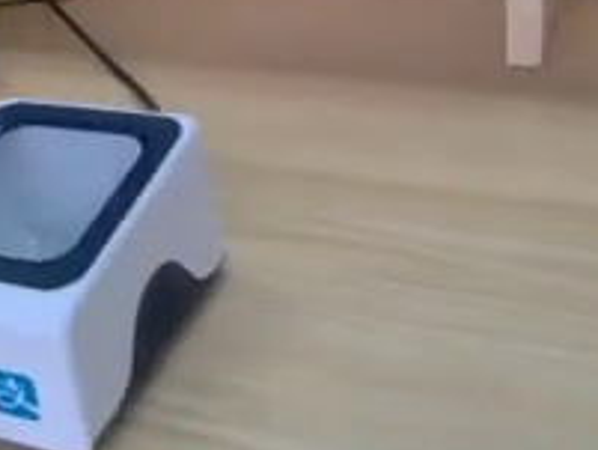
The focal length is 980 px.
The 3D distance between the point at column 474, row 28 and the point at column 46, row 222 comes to 12.3 inches.
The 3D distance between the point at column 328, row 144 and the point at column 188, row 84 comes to 4.4 inches.
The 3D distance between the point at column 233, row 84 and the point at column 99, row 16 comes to 6.2 inches.
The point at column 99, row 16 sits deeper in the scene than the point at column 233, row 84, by 4.1 inches.
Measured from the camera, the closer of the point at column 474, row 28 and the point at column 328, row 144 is the point at column 328, row 144.
